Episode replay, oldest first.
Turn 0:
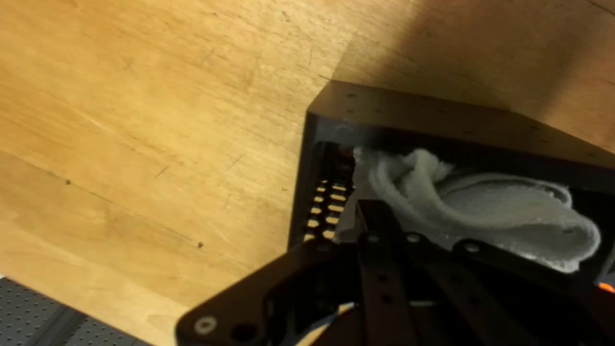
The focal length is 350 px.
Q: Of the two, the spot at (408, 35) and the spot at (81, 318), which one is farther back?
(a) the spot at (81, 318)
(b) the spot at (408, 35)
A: a
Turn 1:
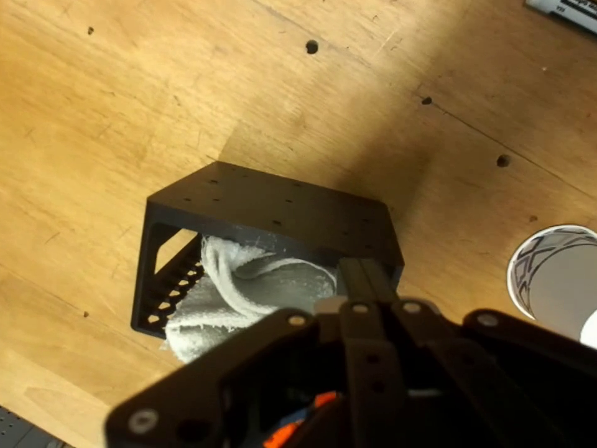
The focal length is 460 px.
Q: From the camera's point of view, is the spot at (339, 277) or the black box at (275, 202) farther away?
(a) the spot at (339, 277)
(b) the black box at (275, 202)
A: b
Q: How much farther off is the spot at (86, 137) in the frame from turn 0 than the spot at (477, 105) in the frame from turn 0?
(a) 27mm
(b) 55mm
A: b
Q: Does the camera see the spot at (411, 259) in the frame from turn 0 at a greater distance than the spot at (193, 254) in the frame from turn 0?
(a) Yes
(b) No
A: b
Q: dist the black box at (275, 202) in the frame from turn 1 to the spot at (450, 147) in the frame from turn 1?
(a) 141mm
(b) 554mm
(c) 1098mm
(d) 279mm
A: a
